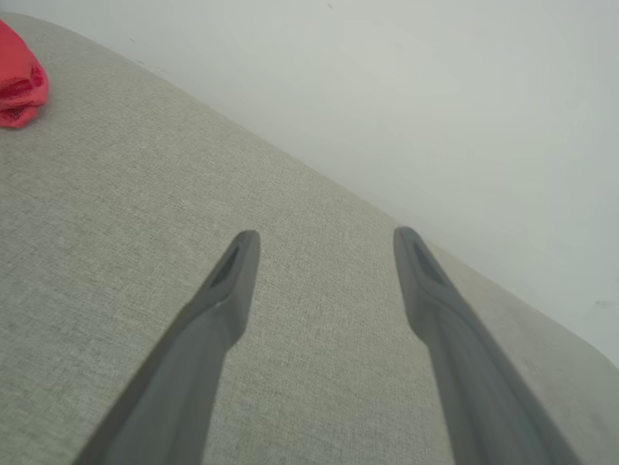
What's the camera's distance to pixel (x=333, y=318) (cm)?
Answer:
27.8 cm
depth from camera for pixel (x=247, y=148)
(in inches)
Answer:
15.8 in
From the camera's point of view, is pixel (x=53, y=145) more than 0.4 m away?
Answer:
no
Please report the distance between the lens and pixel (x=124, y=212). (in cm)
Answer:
24.9 cm
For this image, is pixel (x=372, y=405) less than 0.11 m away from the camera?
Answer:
no
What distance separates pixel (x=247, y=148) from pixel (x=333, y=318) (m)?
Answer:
0.229 m
